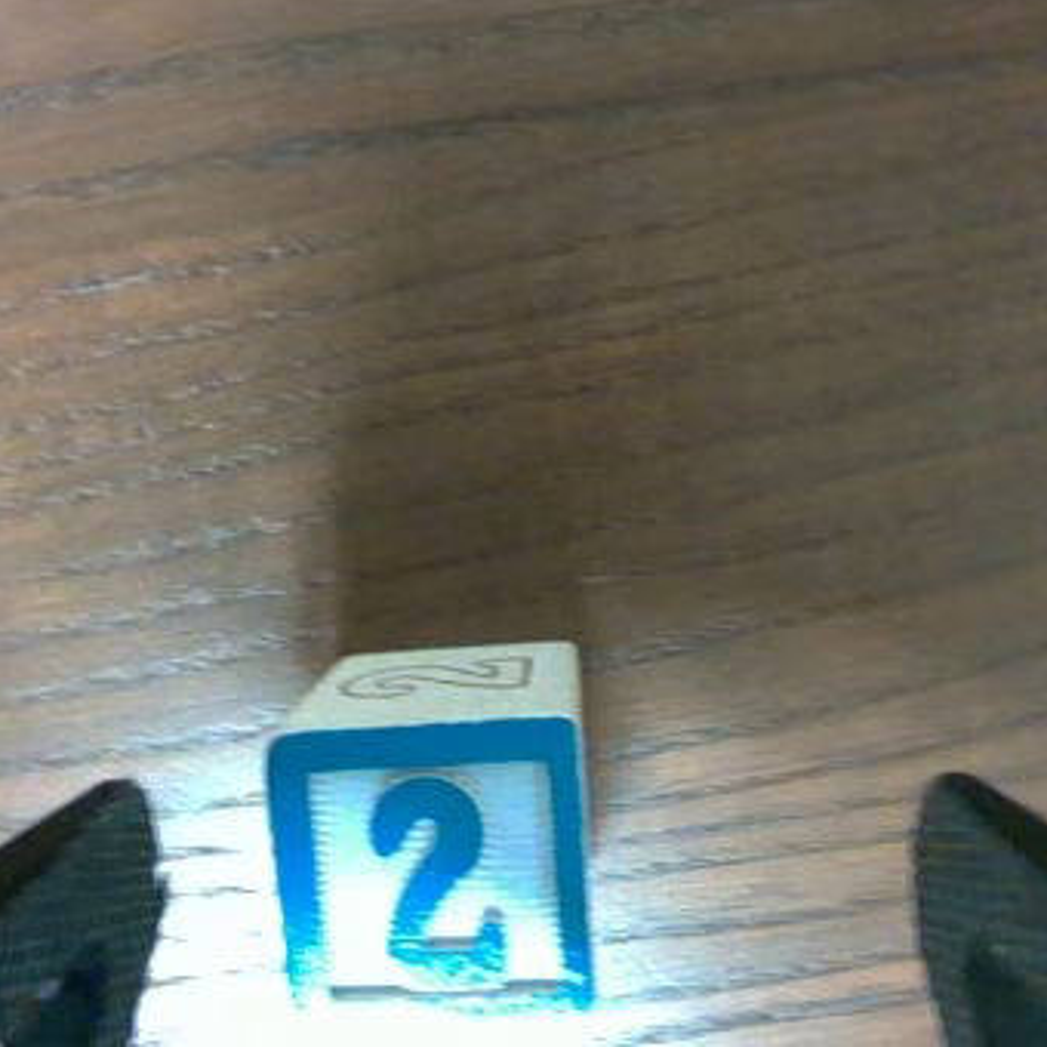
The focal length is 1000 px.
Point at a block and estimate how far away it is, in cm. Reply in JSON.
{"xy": [426, 774], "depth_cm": 9.2}
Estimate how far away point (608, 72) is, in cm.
11.7
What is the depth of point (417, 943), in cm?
9.4
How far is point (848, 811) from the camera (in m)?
0.122
